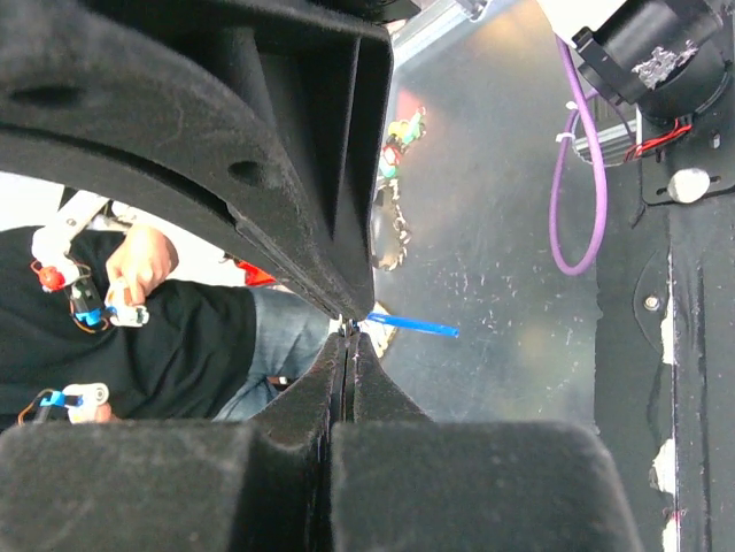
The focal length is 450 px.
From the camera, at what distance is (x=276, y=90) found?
0.09 meters

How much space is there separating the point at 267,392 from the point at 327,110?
101.1 centimetres

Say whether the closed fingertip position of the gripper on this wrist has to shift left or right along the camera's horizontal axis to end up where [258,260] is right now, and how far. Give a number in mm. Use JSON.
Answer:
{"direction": "left", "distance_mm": 20}

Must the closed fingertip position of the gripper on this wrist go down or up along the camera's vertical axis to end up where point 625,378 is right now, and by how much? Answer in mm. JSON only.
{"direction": "down", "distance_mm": 66}

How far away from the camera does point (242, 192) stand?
79mm

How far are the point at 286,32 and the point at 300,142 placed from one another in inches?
1.06

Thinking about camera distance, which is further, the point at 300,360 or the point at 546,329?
the point at 300,360

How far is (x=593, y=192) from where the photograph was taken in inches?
17.32

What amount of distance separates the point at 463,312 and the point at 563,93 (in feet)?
0.88

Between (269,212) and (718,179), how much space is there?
404 millimetres

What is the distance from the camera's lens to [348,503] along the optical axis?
0.03 metres

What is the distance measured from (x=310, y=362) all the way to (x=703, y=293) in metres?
0.90

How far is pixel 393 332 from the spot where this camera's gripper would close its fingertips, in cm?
49.8

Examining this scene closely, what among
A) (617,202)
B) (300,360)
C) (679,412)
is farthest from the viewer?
(300,360)

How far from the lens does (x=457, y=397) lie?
52.5 centimetres

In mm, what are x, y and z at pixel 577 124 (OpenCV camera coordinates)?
(216, -161, 469)

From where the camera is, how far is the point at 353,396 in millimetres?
90

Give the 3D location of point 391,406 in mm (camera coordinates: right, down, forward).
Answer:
(4, 24, 84)

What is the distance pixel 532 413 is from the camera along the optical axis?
0.44m

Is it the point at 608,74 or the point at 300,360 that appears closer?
the point at 608,74

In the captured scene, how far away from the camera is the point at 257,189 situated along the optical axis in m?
0.08

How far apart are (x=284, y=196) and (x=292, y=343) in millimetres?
1037

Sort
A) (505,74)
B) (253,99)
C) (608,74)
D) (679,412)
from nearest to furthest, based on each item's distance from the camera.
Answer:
(253,99)
(608,74)
(679,412)
(505,74)

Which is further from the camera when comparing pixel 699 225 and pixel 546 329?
pixel 546 329

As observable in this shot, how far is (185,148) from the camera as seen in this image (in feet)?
0.20

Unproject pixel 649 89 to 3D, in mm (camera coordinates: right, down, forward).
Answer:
(220, -149, 351)

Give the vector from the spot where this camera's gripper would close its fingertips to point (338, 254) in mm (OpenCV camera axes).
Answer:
(-2, -26, -33)
